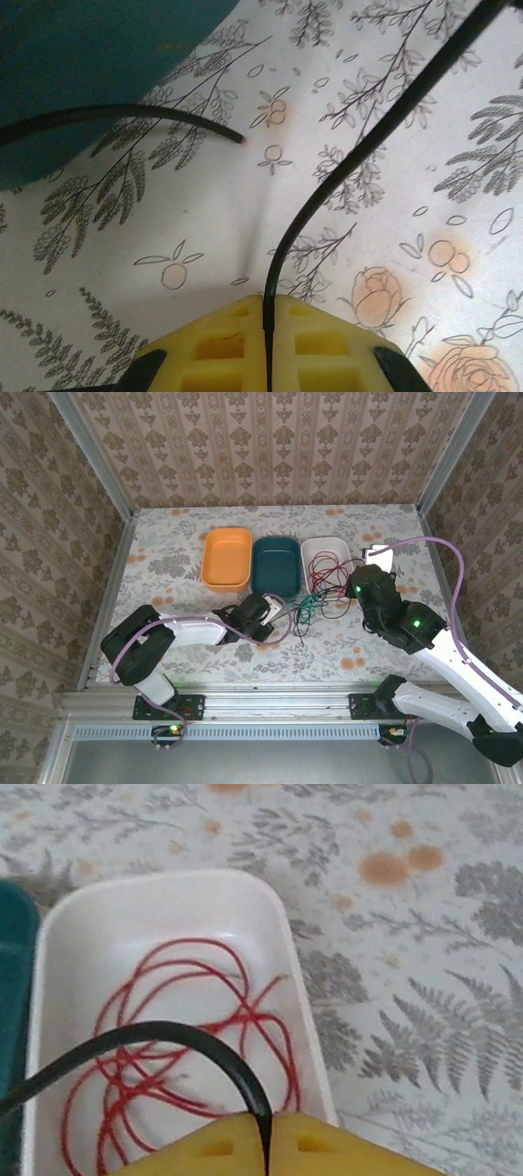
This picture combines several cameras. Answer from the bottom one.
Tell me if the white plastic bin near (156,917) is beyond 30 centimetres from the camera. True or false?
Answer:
True
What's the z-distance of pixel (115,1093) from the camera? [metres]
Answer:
Approx. 0.414 metres
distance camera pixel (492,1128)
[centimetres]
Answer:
Approx. 40.9 centimetres
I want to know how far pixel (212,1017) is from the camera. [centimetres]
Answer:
Approx. 44.9 centimetres
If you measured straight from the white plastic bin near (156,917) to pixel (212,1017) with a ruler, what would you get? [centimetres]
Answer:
Approx. 8.7 centimetres
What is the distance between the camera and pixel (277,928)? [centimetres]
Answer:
Approx. 42.5 centimetres
